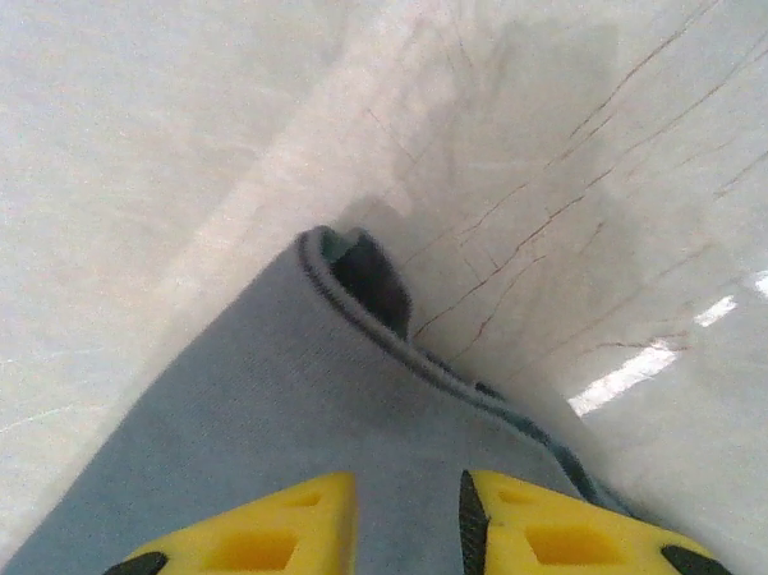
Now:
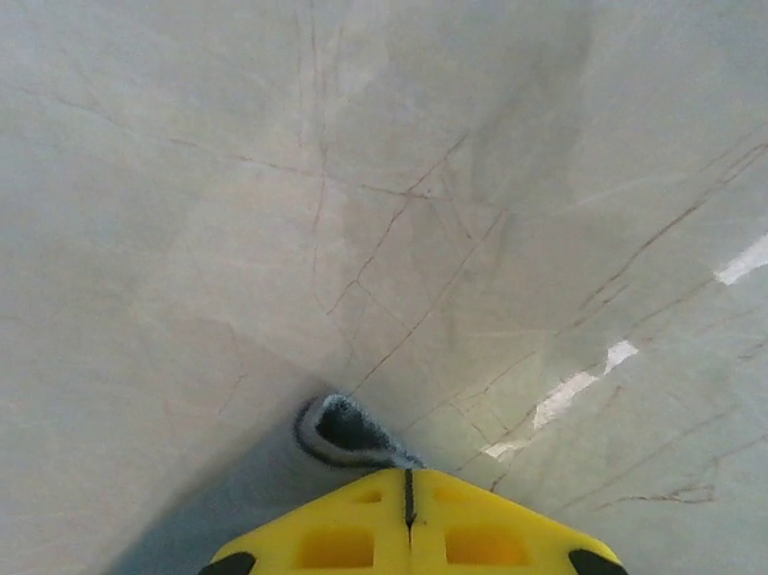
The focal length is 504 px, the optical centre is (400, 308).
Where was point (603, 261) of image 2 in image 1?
[591, 91]
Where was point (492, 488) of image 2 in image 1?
[481, 330]
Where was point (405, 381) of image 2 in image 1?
[407, 213]
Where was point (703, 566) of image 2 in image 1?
[675, 421]
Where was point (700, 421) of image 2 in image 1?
[677, 261]
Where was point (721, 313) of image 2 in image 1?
[698, 146]
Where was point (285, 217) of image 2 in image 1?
[310, 46]
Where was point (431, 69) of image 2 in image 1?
out of view
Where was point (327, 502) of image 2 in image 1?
on the gripper
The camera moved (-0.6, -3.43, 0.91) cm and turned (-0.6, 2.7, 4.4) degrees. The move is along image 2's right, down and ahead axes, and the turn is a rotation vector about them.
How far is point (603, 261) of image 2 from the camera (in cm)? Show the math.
In image 1: (591, 91)
Lens distortion: small
Without the rotation = (591, 91) rotated by (0.6, -2.7, -4.4) degrees = (548, 75)
Shift in y = 75 - 261 = -186 px
Pixels from centre = 75 - 308 = -233 px
Depth = (focal length * move down - pixels from centre * move ahead) / shift = (504 * (-3.43) - (-233) * 0.91) / (-186) = (-1728.72 - (-212.03)) / (-186) = -1516.69 / (-186) = 8.2 cm
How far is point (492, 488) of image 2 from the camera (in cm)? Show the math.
In image 1: (481, 330)
Lens distortion: small
Without the rotation = (481, 330) rotated by (0.6, -2.7, -4.4) degrees = (458, 319)
Shift in y = 319 - 488 = -169 px
Pixels from centre = 319 - 308 = 11 px
Depth = (focal length * move down - pixels from centre * move ahead) / shift = (504 * (-3.43) - 11 * 0.91) / (-169) = (-1728.72 - 10.01) / (-169) = -1738.73 / (-169) = 10.3 cm
